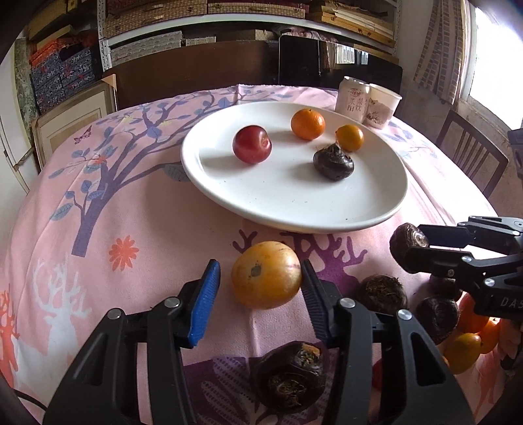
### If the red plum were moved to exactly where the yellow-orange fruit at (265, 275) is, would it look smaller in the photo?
No.

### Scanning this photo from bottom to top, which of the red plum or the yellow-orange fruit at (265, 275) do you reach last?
The red plum.

